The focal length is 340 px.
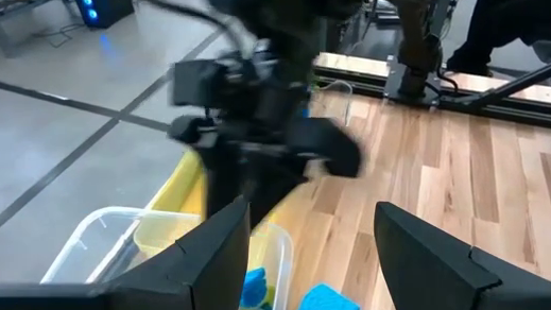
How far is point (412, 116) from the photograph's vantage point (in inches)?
30.47

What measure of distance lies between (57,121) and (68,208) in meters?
0.821

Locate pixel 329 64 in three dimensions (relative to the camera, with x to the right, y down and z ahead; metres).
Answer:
(0.149, -0.247, 0.935)

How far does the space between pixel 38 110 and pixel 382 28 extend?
2.637 meters

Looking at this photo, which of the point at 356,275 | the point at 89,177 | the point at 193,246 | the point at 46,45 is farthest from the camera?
the point at 46,45

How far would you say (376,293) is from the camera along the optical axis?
48.1 centimetres

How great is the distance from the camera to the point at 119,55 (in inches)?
113.72

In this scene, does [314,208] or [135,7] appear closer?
[314,208]

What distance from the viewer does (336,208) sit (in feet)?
1.959

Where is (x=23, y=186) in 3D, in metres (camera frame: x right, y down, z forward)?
(-1.330, 0.166, 1.848)

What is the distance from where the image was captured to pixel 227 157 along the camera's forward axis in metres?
0.295

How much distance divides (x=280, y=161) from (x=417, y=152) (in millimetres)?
516

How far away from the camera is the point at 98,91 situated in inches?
98.45

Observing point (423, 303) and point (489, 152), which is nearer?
point (423, 303)

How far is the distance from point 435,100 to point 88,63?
9.296 ft

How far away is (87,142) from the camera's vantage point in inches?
82.03

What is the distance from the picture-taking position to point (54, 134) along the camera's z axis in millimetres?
2157

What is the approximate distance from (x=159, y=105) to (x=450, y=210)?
2.105 meters

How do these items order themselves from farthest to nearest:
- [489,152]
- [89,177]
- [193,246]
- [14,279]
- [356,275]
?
1. [89,177]
2. [14,279]
3. [489,152]
4. [356,275]
5. [193,246]

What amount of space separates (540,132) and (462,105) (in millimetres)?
167

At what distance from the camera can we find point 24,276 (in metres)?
1.460

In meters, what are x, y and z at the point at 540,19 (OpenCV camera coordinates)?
(1.392, -0.710, 1.736)

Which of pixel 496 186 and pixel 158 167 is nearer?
pixel 496 186
